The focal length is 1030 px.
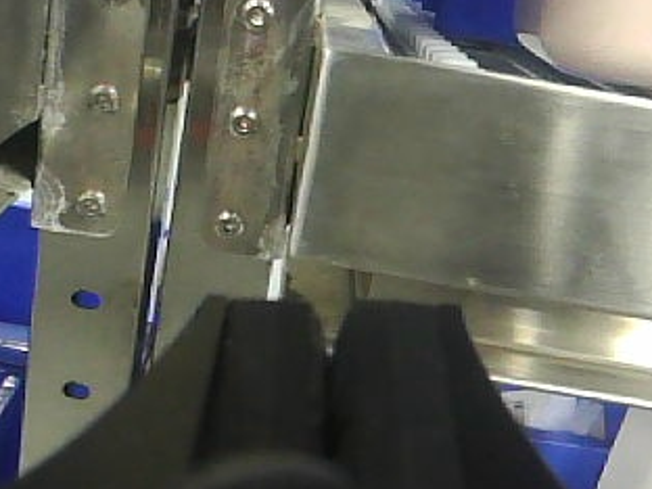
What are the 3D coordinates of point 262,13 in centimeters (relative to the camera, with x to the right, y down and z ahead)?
(-2.6, -9.4, 41.1)

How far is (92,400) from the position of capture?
1.573 ft

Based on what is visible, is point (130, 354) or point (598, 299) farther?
point (130, 354)

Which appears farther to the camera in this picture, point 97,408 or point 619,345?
point 97,408

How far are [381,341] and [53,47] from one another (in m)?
0.341

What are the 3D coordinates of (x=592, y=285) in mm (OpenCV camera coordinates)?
(82, 12, 324)

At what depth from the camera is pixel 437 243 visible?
0.320 meters

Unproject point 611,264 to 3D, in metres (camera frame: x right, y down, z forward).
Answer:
(0.088, 0.006, 0.321)

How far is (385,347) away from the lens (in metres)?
0.104

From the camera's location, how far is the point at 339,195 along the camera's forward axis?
31.7cm

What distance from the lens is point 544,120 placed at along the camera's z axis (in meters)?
0.305

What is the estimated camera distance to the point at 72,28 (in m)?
0.410

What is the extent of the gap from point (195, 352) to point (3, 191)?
34.5cm

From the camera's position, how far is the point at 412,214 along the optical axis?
317mm

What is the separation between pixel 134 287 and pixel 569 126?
22.5 cm

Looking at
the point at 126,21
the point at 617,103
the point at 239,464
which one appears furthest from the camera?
the point at 126,21

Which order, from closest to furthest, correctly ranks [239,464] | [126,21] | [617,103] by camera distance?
[239,464] < [617,103] < [126,21]

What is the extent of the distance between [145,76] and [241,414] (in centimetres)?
34.3

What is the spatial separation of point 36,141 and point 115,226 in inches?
1.99

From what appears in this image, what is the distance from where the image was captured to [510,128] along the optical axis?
1.005 feet

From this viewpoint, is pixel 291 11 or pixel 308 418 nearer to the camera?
pixel 308 418

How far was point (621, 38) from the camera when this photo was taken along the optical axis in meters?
0.560

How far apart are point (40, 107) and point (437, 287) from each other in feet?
0.634
